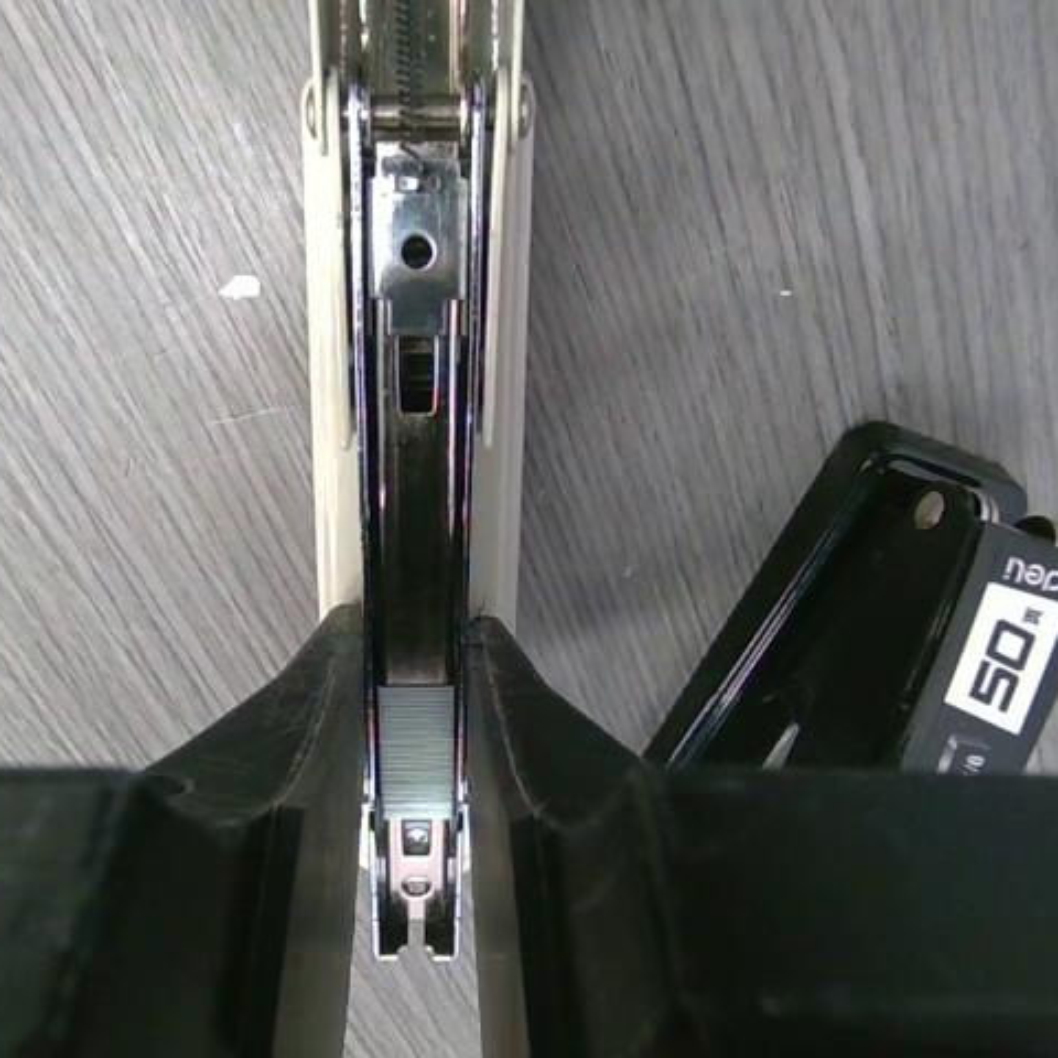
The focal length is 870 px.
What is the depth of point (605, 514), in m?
0.150
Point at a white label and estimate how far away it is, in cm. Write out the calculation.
Position in the image: (1012, 638)
Edge pixels: (981, 719), (1029, 593)
Size in pixels = √((1029 − 981)² + (719 − 593)²) = 135 px
Actual size ≈ 1.9 cm
Distance = focal length × actual size / size in pixels = 870 × 1.9 / 135 = 12.2 cm
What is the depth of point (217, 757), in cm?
8.4
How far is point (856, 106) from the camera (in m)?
0.121
